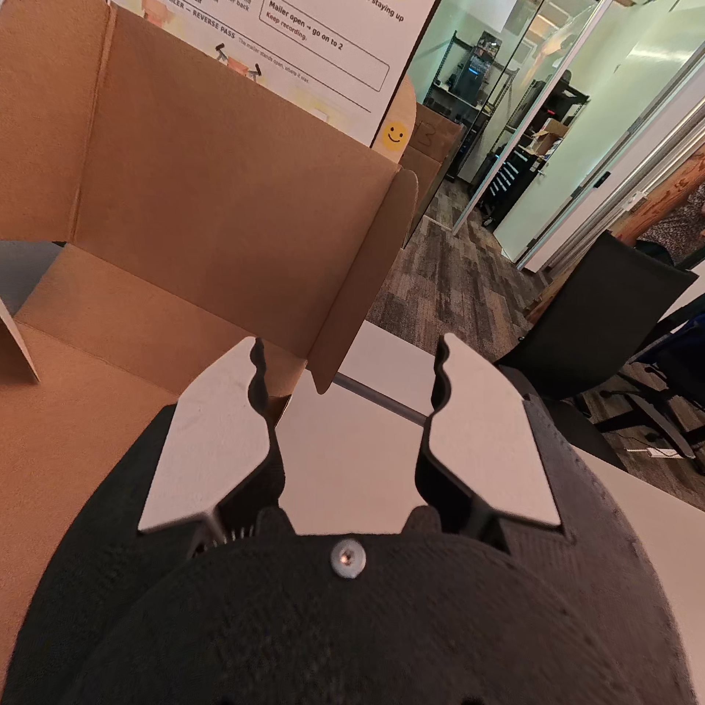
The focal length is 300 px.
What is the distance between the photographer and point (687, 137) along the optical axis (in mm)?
2993

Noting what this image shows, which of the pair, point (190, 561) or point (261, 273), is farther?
point (261, 273)

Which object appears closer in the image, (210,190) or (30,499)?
(30,499)

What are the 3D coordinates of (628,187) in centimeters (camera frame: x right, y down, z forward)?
(296.9, -177.4, 317.8)

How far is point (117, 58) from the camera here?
0.278 meters

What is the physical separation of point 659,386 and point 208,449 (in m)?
4.080

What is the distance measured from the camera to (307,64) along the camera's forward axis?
281 mm

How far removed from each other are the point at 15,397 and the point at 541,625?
0.415 m

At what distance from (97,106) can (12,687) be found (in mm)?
429

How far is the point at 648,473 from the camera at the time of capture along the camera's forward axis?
189.7 cm

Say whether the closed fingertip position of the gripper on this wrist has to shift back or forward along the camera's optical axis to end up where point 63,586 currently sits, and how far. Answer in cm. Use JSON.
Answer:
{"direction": "back", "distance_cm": 9.4}

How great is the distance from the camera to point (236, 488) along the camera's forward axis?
0.065 meters

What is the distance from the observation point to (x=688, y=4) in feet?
9.009

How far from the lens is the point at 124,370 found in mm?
333

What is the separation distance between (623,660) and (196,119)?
16.45 inches

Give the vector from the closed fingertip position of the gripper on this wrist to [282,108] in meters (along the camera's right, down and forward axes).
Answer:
(-0.067, -0.229, 0.142)

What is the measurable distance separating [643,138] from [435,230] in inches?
78.35

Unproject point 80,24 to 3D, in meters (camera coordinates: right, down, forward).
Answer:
(-0.227, -0.275, 0.247)

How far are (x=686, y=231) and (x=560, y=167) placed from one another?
7.456 ft

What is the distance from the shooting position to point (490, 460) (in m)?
0.071

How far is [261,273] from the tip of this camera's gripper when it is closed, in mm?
230

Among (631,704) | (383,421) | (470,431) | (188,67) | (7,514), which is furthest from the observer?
(383,421)

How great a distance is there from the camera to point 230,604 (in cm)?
4.5

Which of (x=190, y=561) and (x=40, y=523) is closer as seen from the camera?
(x=190, y=561)

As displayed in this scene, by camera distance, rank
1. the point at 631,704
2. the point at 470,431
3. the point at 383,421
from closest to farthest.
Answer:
the point at 631,704
the point at 470,431
the point at 383,421

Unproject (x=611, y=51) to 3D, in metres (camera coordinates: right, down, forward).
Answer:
(3.058, -3.542, 3.486)

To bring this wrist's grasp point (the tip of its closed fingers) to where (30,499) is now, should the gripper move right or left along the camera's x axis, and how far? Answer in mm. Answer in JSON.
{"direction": "left", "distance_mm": 258}
